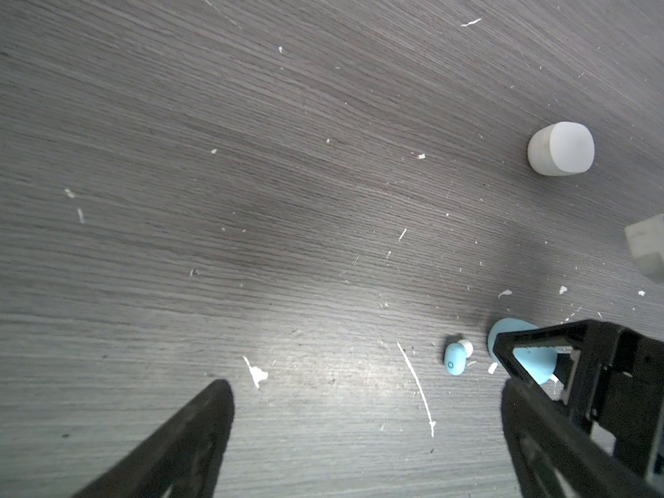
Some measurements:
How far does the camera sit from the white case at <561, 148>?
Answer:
20.9 cm
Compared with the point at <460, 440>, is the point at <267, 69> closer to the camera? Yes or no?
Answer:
Yes
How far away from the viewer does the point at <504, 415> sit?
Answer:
8.9 cm
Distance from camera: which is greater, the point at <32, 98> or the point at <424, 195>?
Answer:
The point at <424, 195>
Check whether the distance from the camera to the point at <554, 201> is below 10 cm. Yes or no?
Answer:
No
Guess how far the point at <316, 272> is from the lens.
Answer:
18.7 cm
